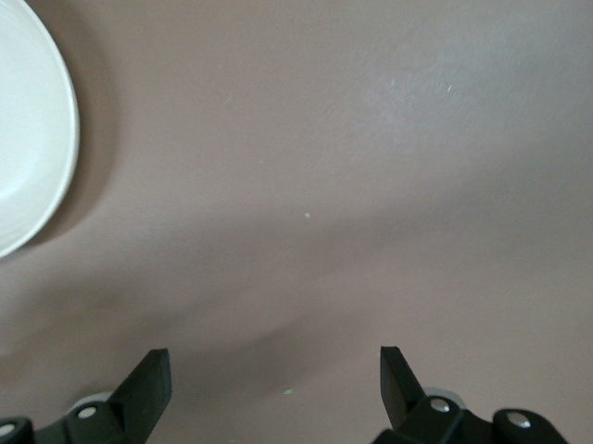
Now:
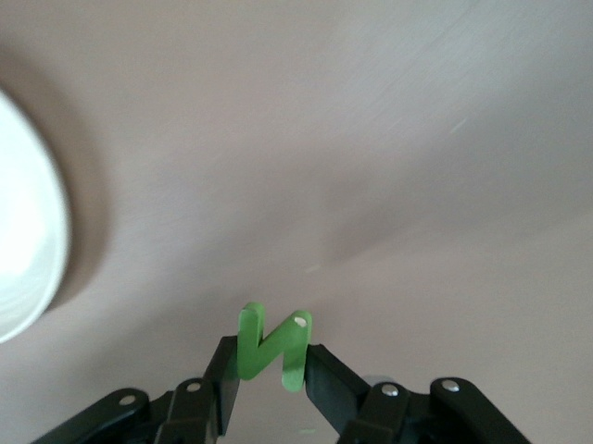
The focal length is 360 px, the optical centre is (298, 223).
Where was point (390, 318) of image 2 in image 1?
[387, 268]
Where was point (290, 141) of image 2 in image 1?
[303, 87]
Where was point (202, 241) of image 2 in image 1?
[211, 179]
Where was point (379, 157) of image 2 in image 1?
[383, 107]
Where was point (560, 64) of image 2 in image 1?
[544, 34]
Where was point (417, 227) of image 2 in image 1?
[416, 175]
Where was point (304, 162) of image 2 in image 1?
[315, 107]
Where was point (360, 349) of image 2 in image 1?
[356, 299]
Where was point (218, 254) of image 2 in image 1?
[224, 192]
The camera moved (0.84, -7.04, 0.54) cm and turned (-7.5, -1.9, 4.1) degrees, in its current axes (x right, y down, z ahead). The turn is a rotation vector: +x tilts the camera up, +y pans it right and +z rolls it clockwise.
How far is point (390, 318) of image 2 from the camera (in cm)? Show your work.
In image 1: (387, 268)
Lens distortion: small
Corrected for the turn = (387, 268) rotated by (7.5, 1.9, -4.1) degrees = (400, 214)
Disparity in y = 214 - 318 = -104 px
Pixels from centre = 214 - 223 = -9 px
Depth = (focal length * move down - pixels from centre * move ahead) / disparity = (360 * (-7.04) - (-9) * 0.54) / (-104) = (-2534.4 - (-4.86)) / (-104) = -2529.54 / (-104) = 24.3 cm
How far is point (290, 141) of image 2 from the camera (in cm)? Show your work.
In image 1: (303, 87)
Lens distortion: small
Corrected for the turn = (303, 87) rotated by (7.5, 1.9, -4.1) degrees = (304, 29)
Disparity in y = 29 - 141 = -112 px
Pixels from centre = 29 - 223 = -194 px
Depth = (focal length * move down - pixels from centre * move ahead) / disparity = (360 * (-7.04) - (-194) * 0.54) / (-112) = (-2534.4 - (-104.76)) / (-112) = -2429.64 / (-112) = 21.7 cm
